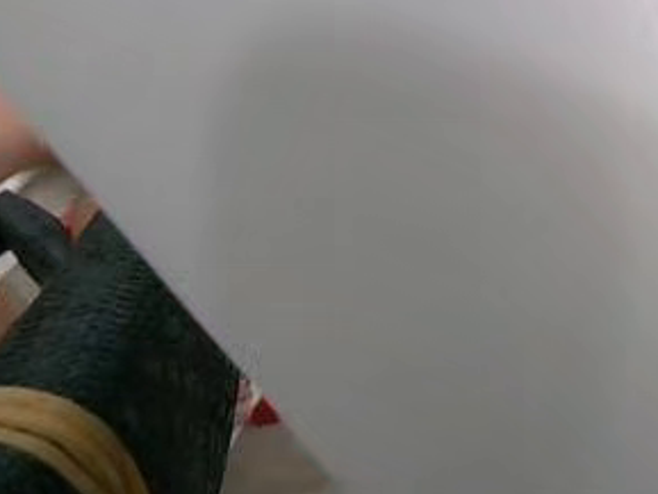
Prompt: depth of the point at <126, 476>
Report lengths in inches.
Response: Close to 2.6 in.

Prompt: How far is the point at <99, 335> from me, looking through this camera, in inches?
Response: Close to 2.8 in.

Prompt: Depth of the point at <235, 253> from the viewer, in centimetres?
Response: 6.4 cm from the camera.

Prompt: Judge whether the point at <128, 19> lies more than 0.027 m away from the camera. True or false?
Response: true

